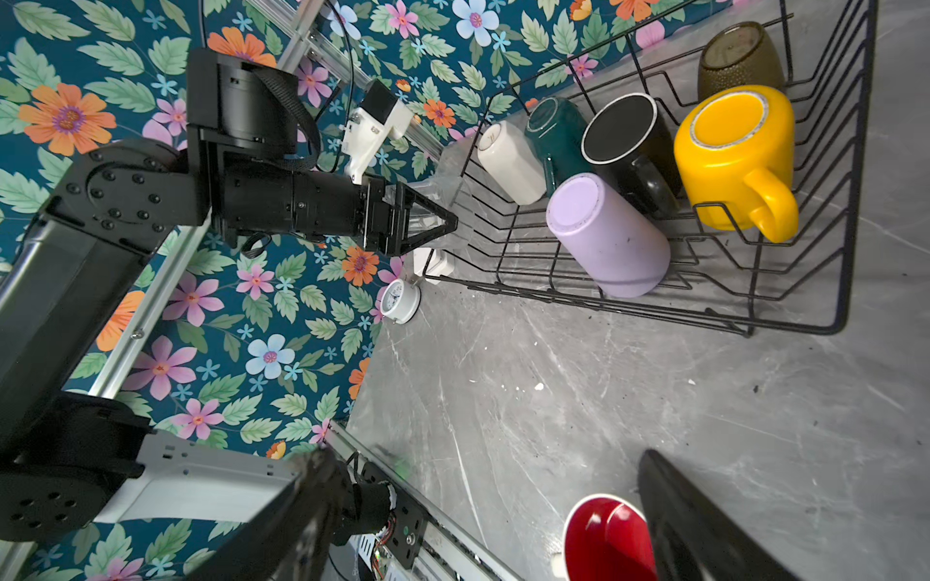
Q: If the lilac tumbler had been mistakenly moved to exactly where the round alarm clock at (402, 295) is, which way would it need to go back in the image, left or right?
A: right
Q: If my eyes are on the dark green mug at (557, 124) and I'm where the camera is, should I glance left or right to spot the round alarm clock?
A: left
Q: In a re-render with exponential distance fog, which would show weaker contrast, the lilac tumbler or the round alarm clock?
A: the round alarm clock
